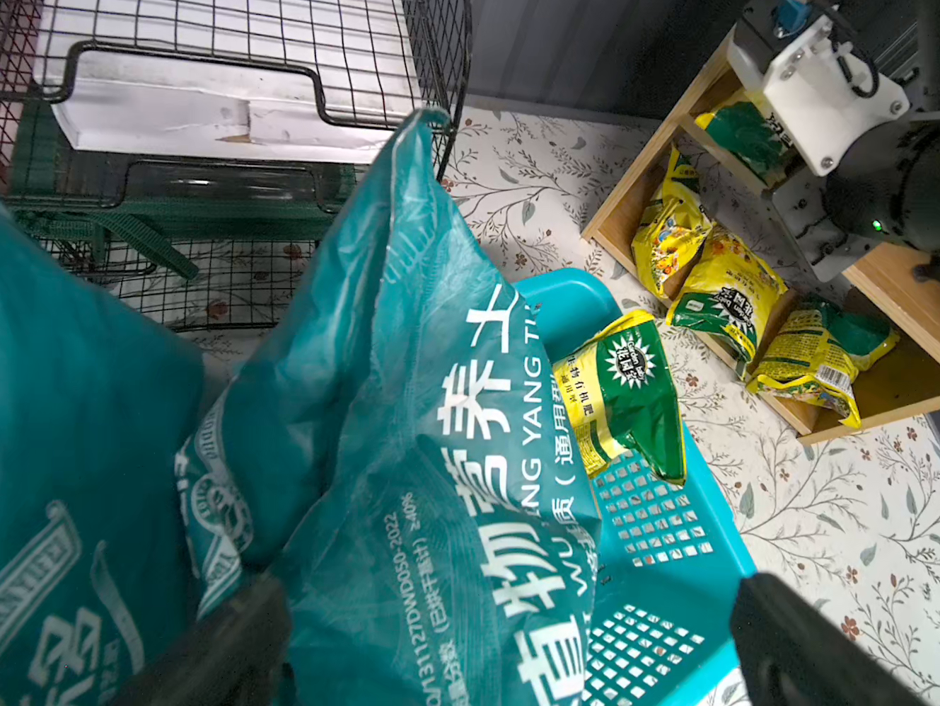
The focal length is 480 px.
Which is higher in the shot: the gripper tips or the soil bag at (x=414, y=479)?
The soil bag at (x=414, y=479).

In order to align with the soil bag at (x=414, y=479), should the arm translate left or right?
left

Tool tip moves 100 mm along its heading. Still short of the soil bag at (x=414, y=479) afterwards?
No.

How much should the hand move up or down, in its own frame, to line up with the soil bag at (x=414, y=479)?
Down 31 mm.

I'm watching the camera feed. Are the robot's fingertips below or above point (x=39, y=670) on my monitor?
Above.

